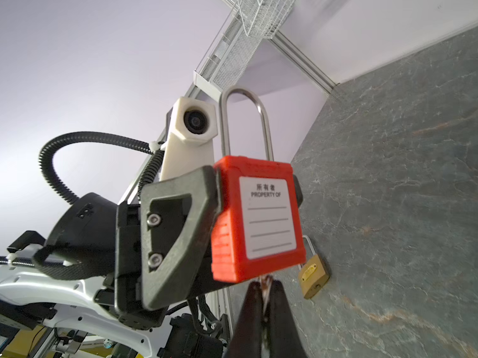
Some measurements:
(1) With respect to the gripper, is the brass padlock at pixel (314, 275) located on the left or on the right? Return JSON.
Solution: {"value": "right"}
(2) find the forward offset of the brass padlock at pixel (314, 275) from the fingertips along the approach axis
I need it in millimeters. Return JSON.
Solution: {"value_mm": 180}
